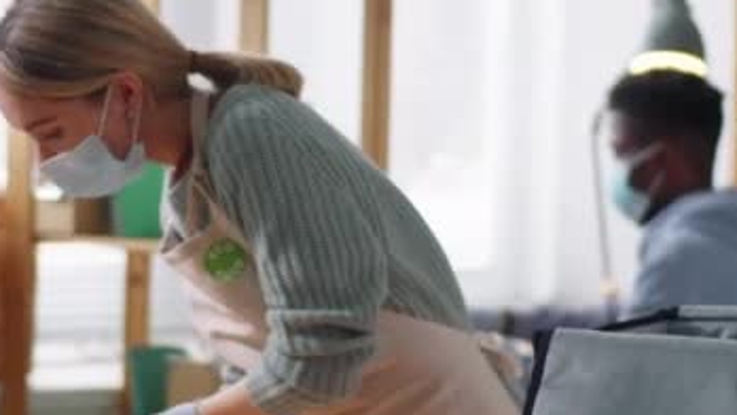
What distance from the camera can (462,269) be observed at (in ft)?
22.5

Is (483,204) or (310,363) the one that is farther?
(483,204)

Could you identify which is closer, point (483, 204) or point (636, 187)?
point (636, 187)

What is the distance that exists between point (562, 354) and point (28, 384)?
323 cm

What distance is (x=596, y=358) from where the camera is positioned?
2.75 m

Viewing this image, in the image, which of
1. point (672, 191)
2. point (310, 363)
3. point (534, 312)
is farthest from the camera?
point (534, 312)

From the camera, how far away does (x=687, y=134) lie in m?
5.20

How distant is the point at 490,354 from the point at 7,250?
1.88 meters

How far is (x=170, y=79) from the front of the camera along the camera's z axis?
370cm

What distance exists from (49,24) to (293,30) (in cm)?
306

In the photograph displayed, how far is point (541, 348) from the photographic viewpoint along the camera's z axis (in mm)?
2807

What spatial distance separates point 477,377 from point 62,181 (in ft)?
1.85

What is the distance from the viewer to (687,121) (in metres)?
5.19

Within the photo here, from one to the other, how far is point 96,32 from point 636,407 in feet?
3.59

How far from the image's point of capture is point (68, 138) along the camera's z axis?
147 inches

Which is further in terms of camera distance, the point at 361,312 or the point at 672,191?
the point at 672,191

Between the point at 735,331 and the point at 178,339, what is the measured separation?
3.65 metres

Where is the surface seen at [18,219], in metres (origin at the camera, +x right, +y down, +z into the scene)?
(-0.62, 0.02, 5.82)

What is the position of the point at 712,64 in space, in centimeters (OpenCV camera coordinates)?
(73, -30, 698)

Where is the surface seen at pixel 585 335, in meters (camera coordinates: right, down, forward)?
(0.18, 0.11, 2.76)

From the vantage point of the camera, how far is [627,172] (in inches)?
208

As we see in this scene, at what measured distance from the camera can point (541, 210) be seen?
275 inches

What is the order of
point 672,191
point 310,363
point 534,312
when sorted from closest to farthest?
point 310,363 → point 672,191 → point 534,312
